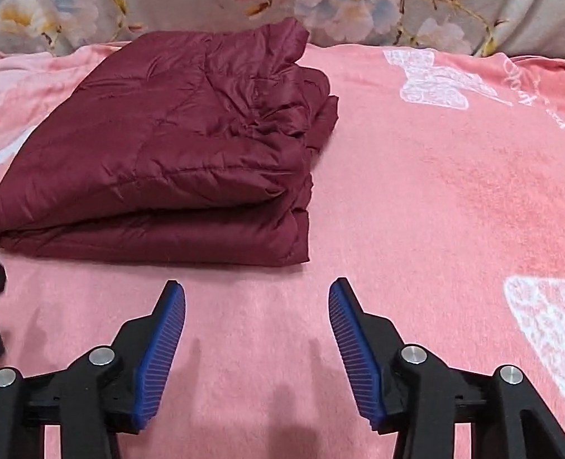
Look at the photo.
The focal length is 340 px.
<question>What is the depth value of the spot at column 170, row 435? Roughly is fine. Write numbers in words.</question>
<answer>Five inches.</answer>
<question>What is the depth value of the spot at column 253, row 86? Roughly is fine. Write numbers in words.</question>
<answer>Ten inches.</answer>
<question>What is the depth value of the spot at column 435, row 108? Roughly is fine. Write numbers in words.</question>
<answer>Sixteen inches.</answer>
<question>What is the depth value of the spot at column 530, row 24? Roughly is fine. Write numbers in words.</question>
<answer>Twenty inches.</answer>
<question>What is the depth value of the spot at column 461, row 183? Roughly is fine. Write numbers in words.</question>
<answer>Eleven inches.</answer>
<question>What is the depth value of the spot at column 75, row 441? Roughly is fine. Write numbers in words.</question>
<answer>Two inches.</answer>
